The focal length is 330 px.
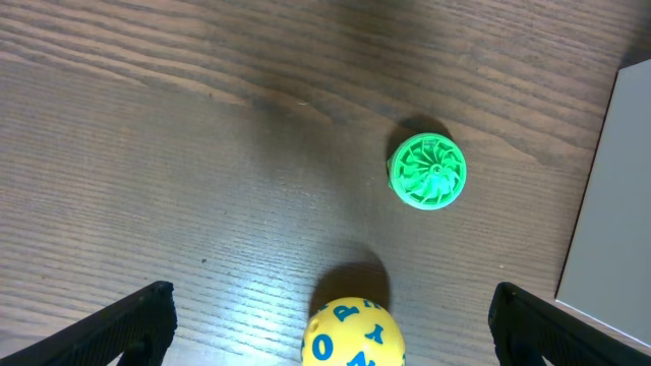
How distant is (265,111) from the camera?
24.1cm

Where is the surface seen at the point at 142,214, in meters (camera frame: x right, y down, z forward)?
(-0.134, 0.022, 0.236)

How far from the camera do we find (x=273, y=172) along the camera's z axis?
0.241 m

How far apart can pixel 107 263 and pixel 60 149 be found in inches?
3.45

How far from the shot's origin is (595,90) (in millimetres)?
254

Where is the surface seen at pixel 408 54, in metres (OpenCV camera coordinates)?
(0.060, -0.097, 0.246)

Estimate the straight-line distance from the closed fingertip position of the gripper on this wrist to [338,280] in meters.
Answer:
0.155

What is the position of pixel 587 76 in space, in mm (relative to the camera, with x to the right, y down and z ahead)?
(201, -83, 254)

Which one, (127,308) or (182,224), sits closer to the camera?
(127,308)

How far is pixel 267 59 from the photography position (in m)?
0.240

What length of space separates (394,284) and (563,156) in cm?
16.4

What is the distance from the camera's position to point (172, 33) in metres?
0.236

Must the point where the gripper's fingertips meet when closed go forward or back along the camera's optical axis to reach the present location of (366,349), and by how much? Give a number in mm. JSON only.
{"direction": "forward", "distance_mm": 89}

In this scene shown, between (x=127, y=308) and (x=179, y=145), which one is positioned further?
(x=179, y=145)

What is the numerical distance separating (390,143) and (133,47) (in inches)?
7.80

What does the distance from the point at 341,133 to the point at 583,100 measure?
191 mm

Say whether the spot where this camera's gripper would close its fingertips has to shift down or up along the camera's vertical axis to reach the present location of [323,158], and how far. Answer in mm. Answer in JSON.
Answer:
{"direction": "up", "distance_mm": 53}

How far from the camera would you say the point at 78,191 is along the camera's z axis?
0.234m

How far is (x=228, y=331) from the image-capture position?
24.1 cm

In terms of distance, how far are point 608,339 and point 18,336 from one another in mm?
331

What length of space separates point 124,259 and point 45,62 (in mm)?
151

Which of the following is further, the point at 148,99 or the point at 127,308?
the point at 148,99

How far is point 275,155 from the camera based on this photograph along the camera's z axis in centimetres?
24.1

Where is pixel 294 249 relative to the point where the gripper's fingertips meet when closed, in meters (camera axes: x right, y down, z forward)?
(-0.024, 0.015, 0.148)

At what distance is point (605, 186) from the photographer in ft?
0.787
